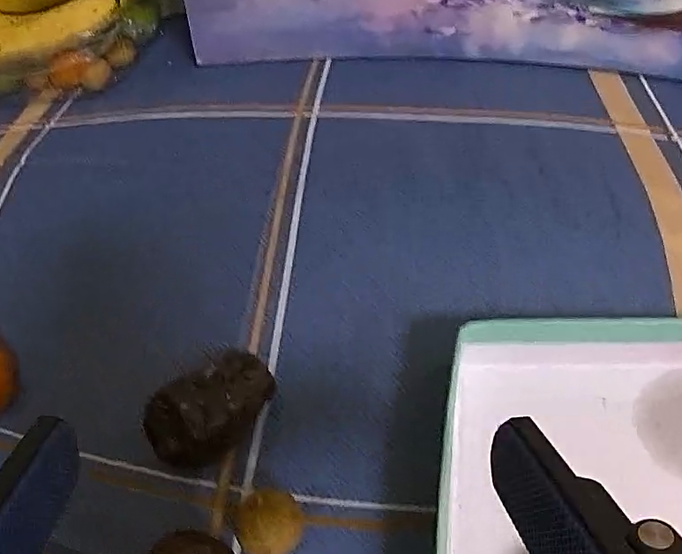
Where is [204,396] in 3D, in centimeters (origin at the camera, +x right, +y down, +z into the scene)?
(-5.1, 4.5, 19.5)

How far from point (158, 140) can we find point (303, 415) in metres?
0.205

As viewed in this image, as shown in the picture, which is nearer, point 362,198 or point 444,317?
point 444,317

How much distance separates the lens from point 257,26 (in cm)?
35.1

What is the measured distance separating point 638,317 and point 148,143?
0.970 ft

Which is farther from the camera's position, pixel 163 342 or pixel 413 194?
pixel 413 194

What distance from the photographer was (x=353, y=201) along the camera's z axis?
0.908 ft

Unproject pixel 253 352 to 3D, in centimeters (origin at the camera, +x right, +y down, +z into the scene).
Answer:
(-3.8, 3.3, 23.2)

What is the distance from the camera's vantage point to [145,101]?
352 millimetres

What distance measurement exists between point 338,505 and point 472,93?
26.0cm

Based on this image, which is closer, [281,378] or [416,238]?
[281,378]

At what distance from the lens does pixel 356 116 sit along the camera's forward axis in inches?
12.55

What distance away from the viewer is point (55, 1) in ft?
1.123

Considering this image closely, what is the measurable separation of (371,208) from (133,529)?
0.615ft

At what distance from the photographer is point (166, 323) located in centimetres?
24.3

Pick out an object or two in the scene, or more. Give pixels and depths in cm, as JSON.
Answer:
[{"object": "small yellow fruit", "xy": [271, 525], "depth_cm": 17.2}]

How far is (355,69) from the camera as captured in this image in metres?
0.352

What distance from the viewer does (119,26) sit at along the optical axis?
1.143 feet
